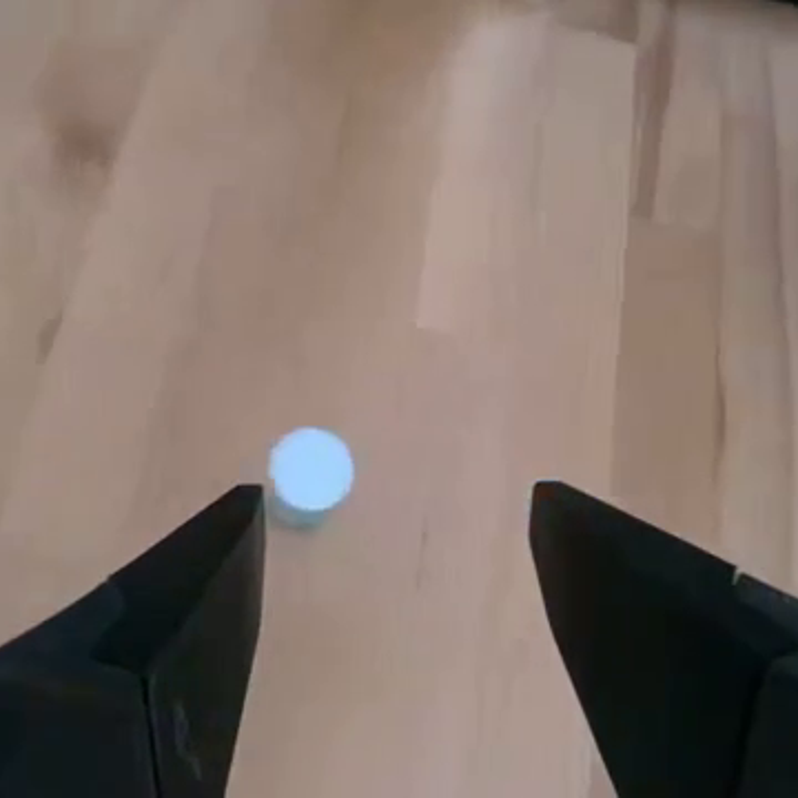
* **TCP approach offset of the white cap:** 10.9 centimetres
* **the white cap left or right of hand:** left
